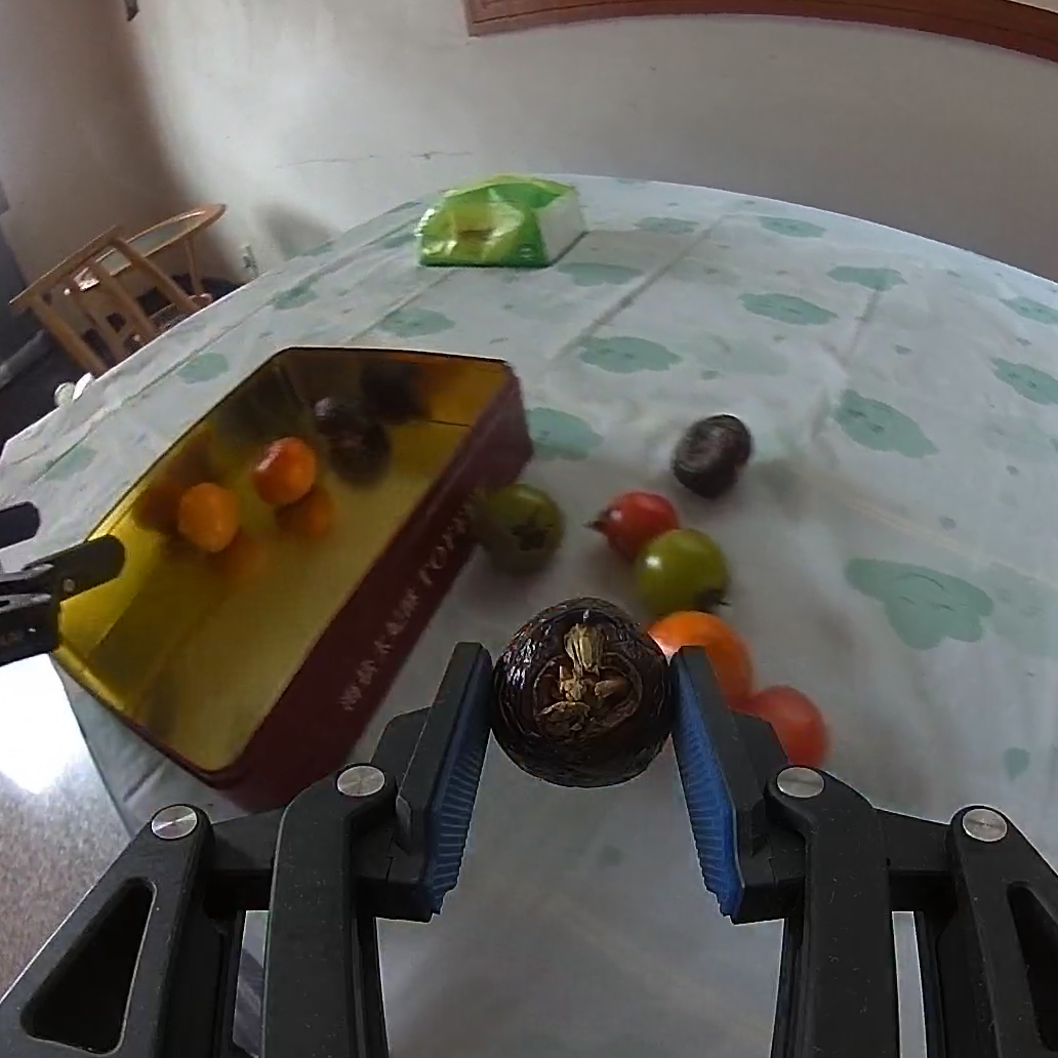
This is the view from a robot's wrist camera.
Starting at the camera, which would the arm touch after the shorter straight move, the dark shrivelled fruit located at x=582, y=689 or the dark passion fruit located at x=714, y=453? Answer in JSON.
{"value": "the dark shrivelled fruit"}
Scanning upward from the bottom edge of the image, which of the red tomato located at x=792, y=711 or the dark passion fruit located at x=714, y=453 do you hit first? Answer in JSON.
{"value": "the red tomato"}
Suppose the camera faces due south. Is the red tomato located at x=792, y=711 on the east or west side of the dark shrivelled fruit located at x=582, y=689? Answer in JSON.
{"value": "west"}
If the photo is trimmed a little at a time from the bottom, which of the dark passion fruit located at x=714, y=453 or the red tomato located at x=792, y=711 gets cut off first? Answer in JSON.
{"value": "the red tomato"}
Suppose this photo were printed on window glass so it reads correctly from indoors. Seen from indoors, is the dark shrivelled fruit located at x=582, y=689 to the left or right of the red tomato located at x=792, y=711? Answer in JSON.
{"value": "left"}
